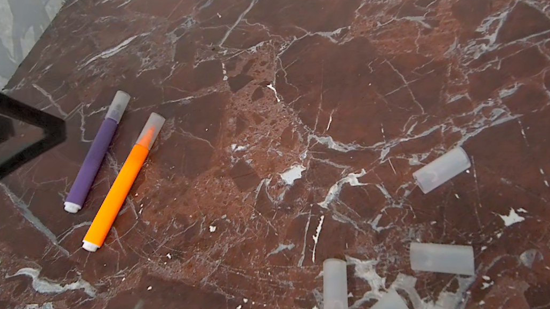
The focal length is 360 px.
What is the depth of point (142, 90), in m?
0.435
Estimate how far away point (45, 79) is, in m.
0.541
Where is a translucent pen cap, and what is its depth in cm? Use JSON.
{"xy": [122, 99], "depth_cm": 42.5}
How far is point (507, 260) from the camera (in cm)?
21.2
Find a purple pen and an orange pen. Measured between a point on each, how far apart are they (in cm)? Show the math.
Purple pen: at (100, 143), depth ≈ 39.2 cm
Orange pen: at (108, 212), depth ≈ 33.2 cm
Offset across the image ≈ 6.9 cm
Depth offset = 39.2 - 33.2 = 6.0 cm
Straight-line distance = sqrt(offset across the image^2 + depth offset^2) = sqrt(6.9^2 + 6.0^2) = 9.1 cm
